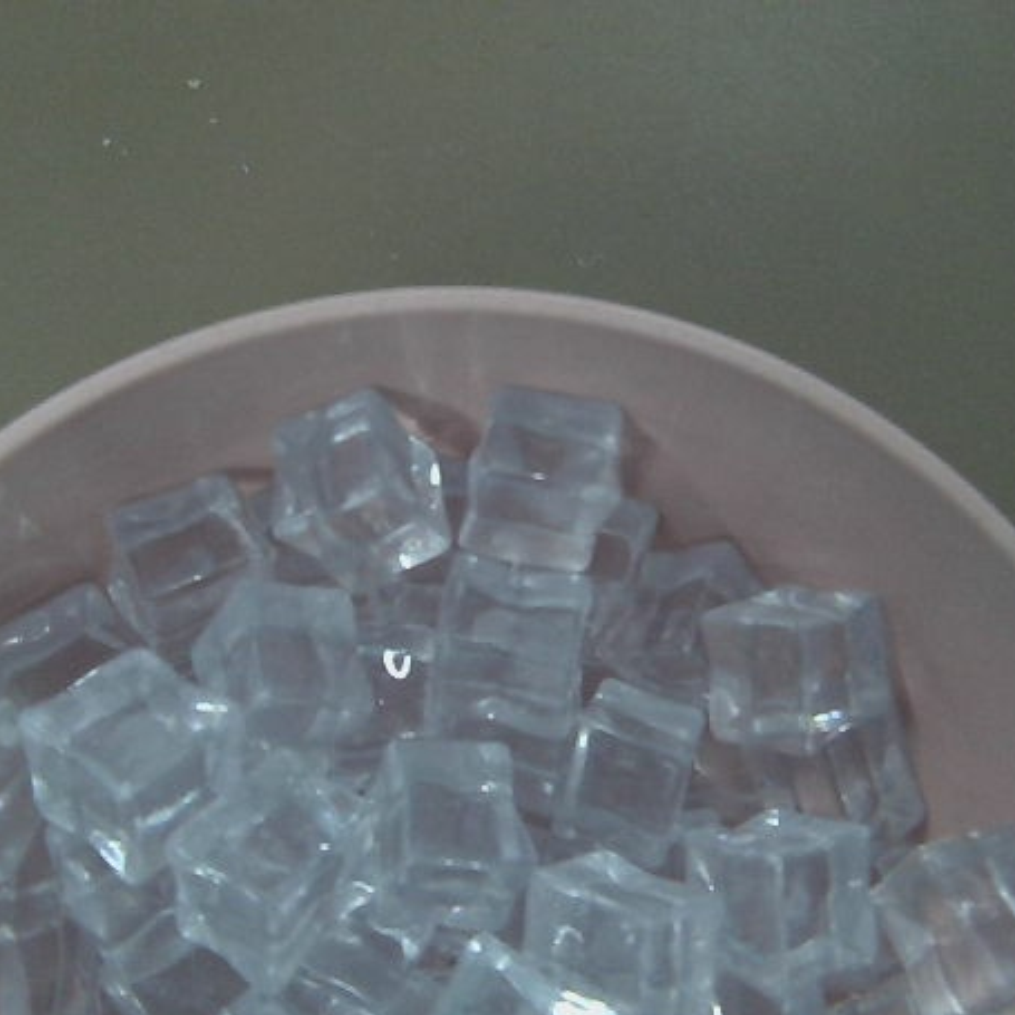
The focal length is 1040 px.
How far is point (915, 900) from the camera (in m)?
0.17
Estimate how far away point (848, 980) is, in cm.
17.4
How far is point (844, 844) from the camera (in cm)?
17.5
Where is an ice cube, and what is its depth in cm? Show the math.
Position in the image: (355, 480)
Edges: (319, 410), (390, 578)
Span in the image = sqrt((390 - 319)^2 + (578 - 410)^2) = 182 px
Physical span ≈ 3.0 cm
Depth = focal length * physical span / span in the image = 1040 * 3.0 / 182 = 17.1 cm
